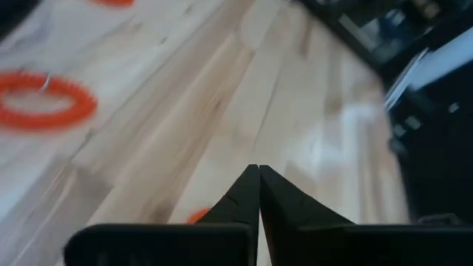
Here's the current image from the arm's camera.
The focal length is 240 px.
Need the left-right offset of the red-orange spring keychain near 17,81 wrt the fingertips. Use inches. Round it. Answer in JSON. Positive means right. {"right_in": -6}
What depth does the camera see the red-orange spring keychain near 17,81 at? Use inches. Round it. Answer in JSON. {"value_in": 6}
